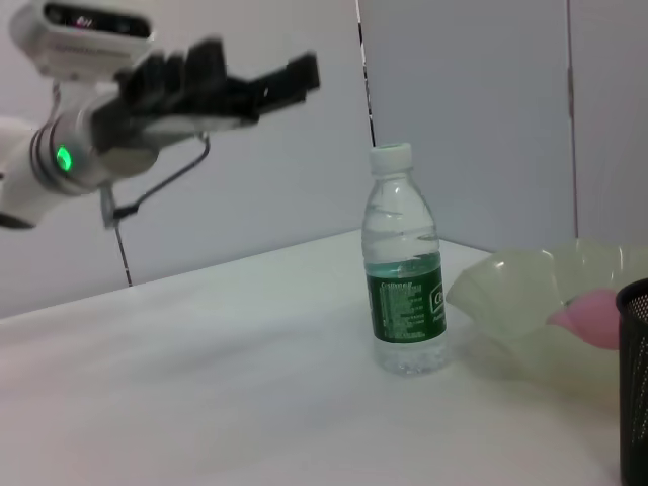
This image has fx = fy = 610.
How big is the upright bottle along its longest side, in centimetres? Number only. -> 17.7
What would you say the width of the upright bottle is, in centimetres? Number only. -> 5.7
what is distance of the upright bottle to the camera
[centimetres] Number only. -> 45.0
